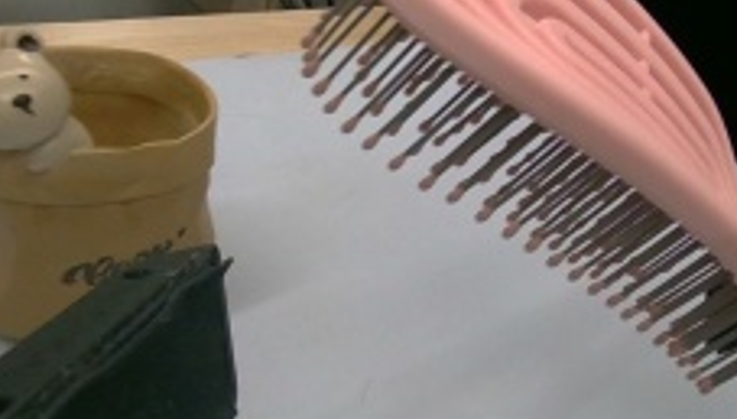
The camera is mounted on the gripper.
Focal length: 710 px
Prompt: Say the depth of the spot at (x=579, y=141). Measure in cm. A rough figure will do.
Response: 10 cm

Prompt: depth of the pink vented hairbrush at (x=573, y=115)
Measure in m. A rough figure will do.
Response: 0.10 m

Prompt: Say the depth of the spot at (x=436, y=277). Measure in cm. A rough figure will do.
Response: 32 cm

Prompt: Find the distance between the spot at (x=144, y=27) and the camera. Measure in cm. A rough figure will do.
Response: 51 cm

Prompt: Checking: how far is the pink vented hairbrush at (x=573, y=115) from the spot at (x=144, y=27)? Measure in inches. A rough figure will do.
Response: 18 in

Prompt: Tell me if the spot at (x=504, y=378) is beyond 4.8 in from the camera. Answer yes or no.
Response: yes

